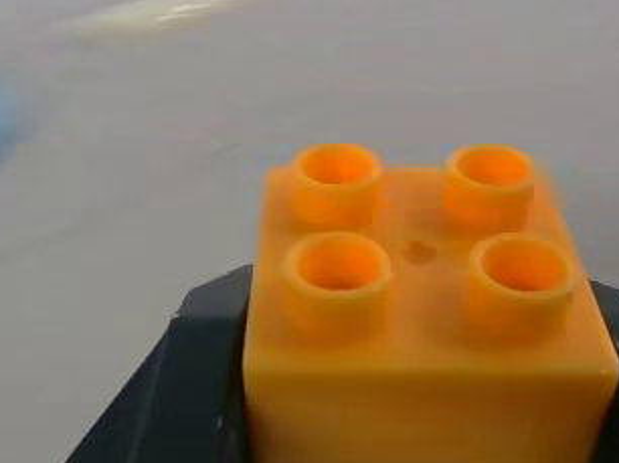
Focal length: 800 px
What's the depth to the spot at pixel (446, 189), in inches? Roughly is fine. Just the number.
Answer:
3
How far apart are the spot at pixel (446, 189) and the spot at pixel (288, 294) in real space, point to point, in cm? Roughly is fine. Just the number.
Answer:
2
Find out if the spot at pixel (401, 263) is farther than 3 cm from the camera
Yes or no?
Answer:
Yes.
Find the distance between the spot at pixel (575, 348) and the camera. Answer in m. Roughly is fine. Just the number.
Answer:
0.07
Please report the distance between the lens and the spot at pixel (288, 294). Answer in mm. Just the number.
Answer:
68
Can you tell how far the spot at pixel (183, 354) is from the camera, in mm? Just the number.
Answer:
70
